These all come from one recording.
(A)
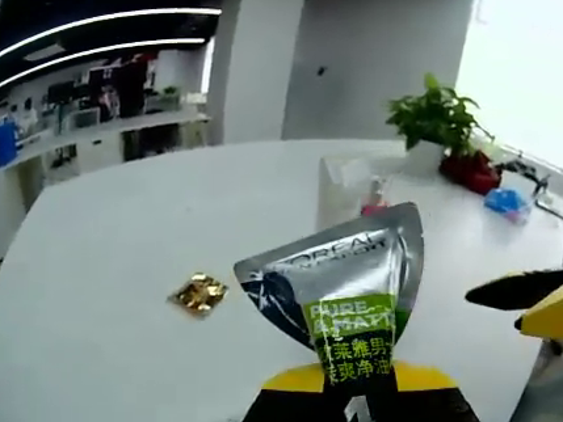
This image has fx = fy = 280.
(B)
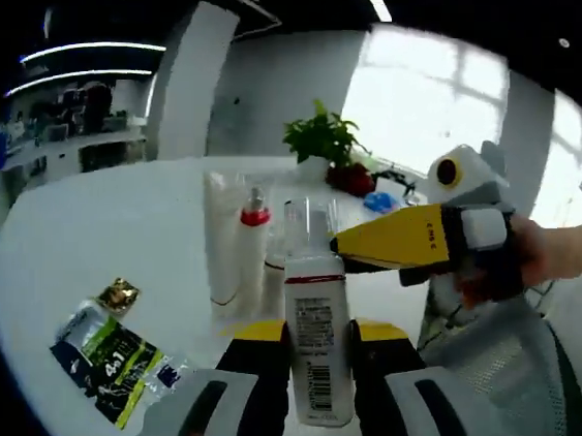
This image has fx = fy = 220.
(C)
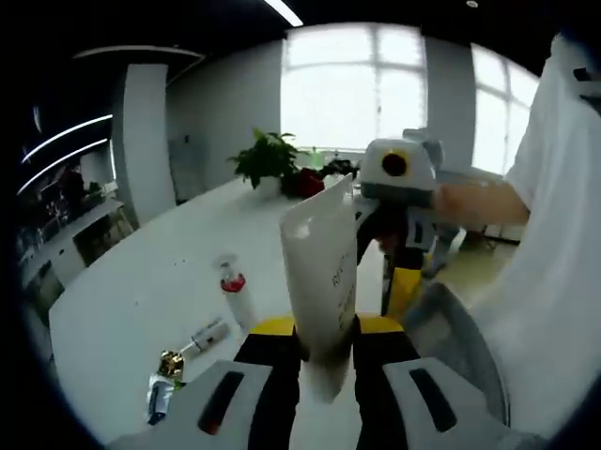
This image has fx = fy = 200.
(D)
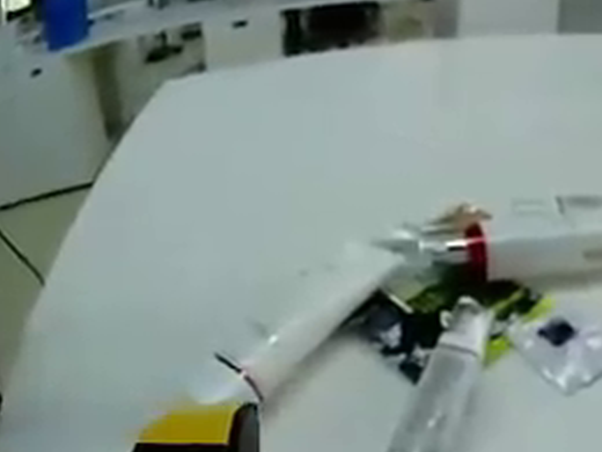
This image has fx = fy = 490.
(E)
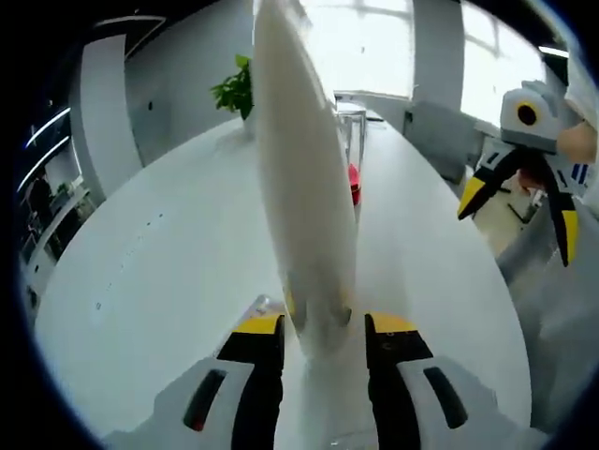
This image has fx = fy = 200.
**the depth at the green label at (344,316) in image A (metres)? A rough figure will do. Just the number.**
0.1

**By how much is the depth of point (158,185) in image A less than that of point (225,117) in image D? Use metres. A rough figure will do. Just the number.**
0.1

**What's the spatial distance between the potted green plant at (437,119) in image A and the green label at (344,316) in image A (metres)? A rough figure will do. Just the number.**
0.9

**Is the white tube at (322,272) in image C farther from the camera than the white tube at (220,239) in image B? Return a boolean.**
False

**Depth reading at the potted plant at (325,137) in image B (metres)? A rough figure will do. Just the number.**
0.9

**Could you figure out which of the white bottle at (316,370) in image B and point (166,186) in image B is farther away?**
point (166,186) in image B

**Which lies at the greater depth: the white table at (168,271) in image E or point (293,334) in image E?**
white table at (168,271) in image E

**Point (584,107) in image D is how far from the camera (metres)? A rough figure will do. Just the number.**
0.6

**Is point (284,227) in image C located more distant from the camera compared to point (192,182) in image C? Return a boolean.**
False

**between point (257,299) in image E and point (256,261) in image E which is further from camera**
point (256,261) in image E

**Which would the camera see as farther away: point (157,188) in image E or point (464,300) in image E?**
point (157,188) in image E

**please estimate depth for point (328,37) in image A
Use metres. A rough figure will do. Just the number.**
2.9

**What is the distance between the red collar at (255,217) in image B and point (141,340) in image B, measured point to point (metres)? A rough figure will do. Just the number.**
0.2

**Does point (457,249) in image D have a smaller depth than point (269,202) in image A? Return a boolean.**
True

